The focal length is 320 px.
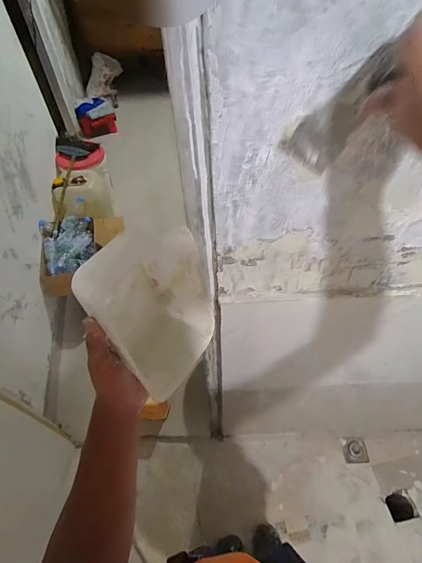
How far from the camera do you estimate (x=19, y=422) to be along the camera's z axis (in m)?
1.253

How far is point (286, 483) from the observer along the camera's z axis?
1.343m

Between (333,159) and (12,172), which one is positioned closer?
(333,159)

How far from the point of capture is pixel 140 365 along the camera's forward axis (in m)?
0.380

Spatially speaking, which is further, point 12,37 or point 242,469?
point 12,37

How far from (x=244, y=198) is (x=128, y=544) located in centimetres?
44.5

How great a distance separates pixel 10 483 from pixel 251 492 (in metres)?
0.966

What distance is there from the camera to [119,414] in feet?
1.220

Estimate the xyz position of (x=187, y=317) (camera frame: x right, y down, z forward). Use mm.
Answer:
(-30, 46, 406)

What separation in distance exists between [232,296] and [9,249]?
1209mm

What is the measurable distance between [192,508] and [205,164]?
144.8cm

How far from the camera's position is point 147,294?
1.289 feet

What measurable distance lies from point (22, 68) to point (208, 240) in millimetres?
2064

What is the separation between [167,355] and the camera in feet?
1.288

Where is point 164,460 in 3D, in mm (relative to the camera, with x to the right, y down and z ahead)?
(-206, 797, 1428)

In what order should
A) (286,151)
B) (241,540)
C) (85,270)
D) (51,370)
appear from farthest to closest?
(51,370) → (241,540) → (286,151) → (85,270)

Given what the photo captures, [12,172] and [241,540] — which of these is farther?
[12,172]

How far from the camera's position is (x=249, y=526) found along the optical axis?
4.237 ft

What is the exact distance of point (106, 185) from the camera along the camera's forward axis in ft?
7.157

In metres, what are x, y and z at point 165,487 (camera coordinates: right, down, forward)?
(-0.195, 0.886, 1.378)

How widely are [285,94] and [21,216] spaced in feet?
5.007

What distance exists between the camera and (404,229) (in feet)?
1.506

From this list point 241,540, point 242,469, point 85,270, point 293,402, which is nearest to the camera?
point 85,270
